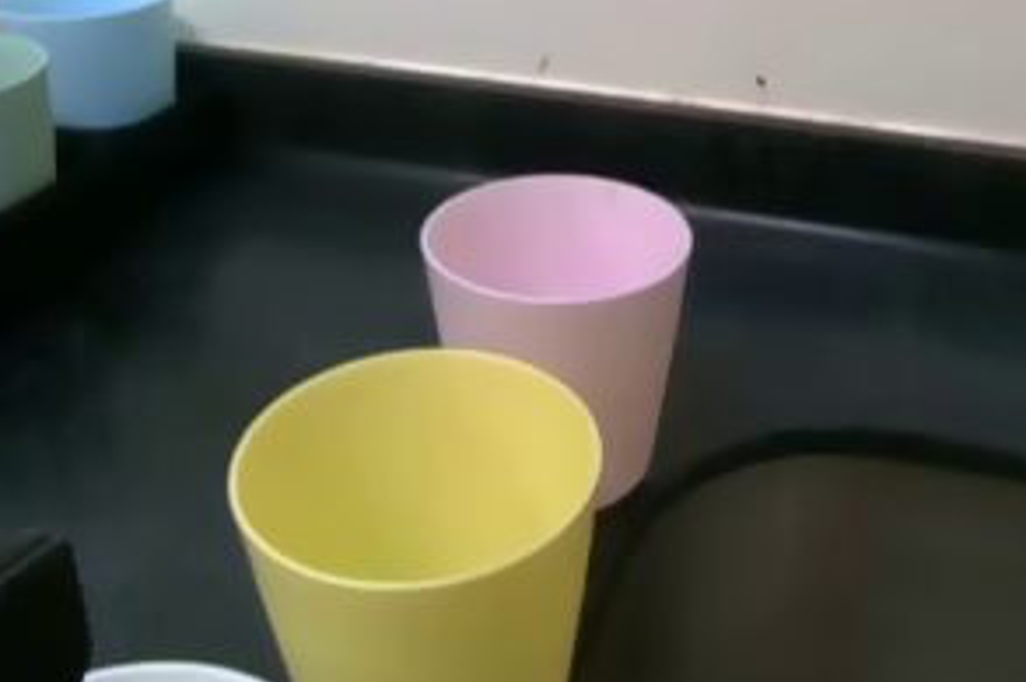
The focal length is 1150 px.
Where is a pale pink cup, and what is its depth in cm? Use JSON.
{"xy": [555, 246], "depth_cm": 35.3}
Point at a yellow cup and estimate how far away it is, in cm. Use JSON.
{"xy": [414, 466], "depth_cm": 27.2}
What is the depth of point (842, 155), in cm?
48.9
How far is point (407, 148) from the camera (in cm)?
54.2
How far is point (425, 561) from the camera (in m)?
0.278
